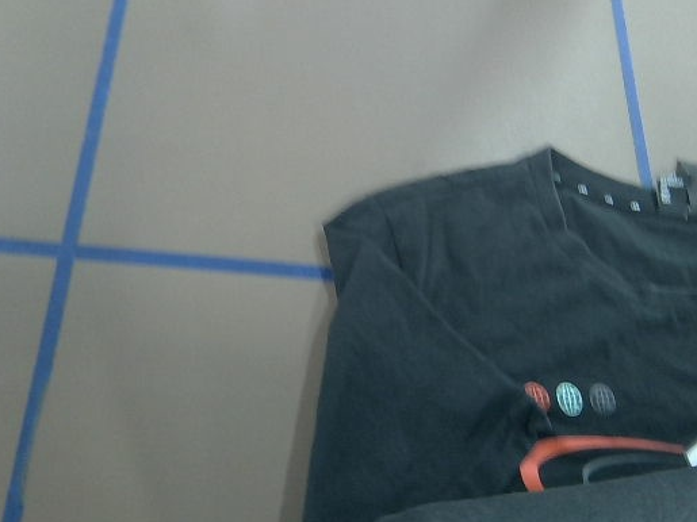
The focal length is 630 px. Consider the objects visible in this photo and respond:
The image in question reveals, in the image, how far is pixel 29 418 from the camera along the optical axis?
1.161 feet

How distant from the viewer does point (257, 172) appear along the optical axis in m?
0.429

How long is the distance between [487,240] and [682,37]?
0.279 meters

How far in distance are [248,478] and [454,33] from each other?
1.189 ft

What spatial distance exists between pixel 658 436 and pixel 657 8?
0.364 meters

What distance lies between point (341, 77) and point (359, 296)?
172mm

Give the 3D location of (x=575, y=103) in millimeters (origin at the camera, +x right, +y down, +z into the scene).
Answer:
(178, -123, 491)

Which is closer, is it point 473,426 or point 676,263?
point 473,426

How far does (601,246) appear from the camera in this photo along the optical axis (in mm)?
442

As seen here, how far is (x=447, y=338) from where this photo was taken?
0.400 m

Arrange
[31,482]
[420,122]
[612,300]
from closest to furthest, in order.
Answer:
[31,482] < [612,300] < [420,122]

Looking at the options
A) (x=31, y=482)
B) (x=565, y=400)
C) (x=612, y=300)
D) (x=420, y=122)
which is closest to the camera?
(x=31, y=482)

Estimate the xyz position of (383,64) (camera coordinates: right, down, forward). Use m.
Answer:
(0.027, -0.149, 0.477)

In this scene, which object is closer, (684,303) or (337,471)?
(337,471)

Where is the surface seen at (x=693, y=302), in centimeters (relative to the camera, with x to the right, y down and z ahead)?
(24.0, 2.9, 43.7)

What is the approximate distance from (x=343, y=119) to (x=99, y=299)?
8.10 inches

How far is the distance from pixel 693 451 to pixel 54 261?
41.9 centimetres

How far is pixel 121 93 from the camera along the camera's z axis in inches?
17.09

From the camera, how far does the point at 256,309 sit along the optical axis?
39.5 centimetres

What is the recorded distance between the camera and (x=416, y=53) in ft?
1.590

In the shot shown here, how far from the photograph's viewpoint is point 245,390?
37.7cm

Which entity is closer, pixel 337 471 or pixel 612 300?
pixel 337 471

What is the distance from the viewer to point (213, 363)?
0.380m
